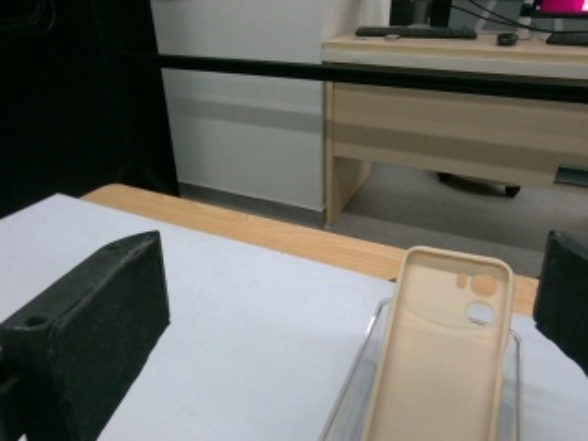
Input: the camera and the beige phone case at 441,368 more than 0.1 m apart?
Output: yes
Input: What's the depth to the spot at pixel 419,302? Give it in m. Round it.
Output: 0.3 m
Input: How far away does the spot at pixel 535,171 sit from the point where this was shot? Give it in m. Round it.
Output: 1.3 m
Input: which of the spot at pixel 81,90 and the spot at pixel 293,228 does the camera see from farther away
Output: the spot at pixel 81,90
Input: Which is at less depth: the spot at pixel 566,41 or the spot at pixel 114,52?
Output: the spot at pixel 566,41
